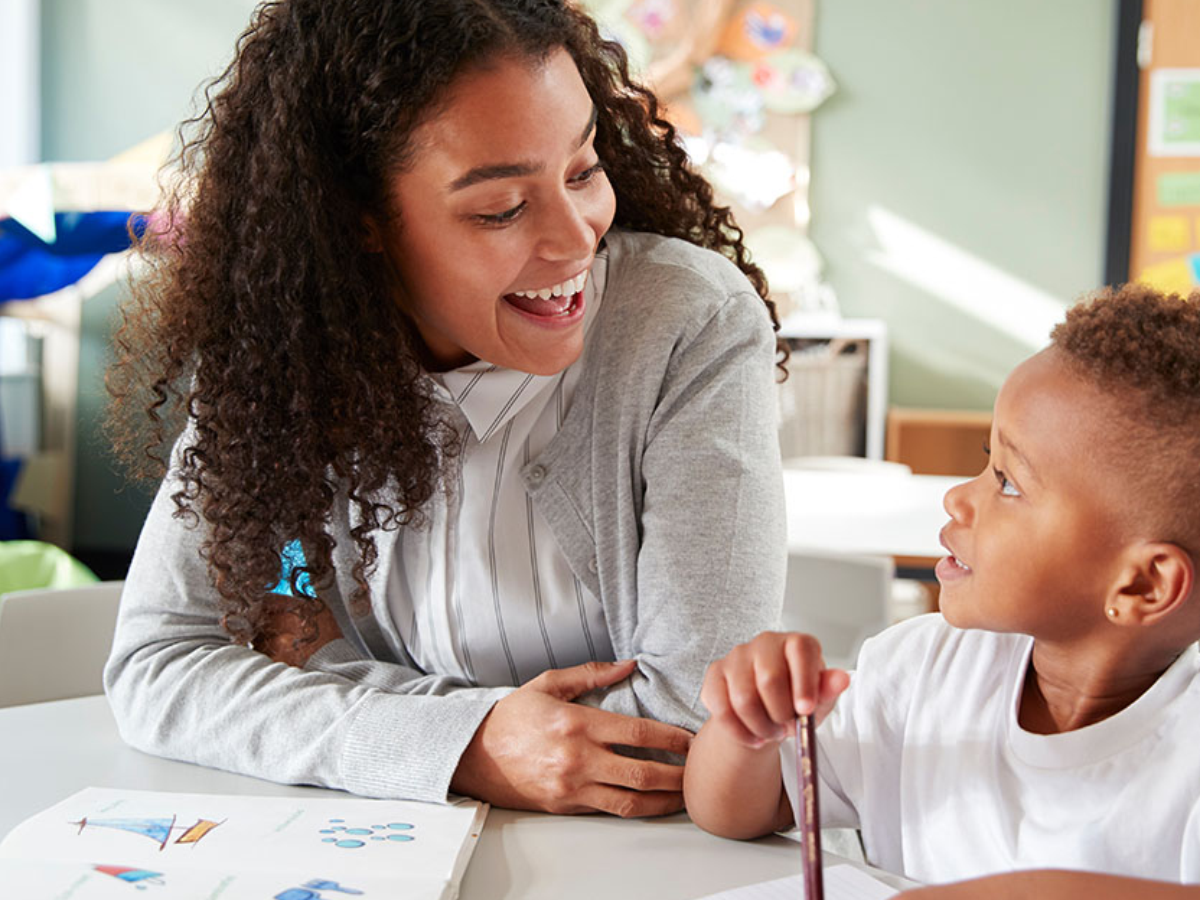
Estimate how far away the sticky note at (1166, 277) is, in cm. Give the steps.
Edge pixels: (1137, 282), (1191, 270)
True span: about 17.3 cm
Span in pixels = sqrt((1191 - 1137)^2 + (282 - 270)^2) = 55 px
Focal length: about 1320 px
Depth = focal length * true span / span in pixels = 1320 * 17.3 / 55 = 415.2 cm
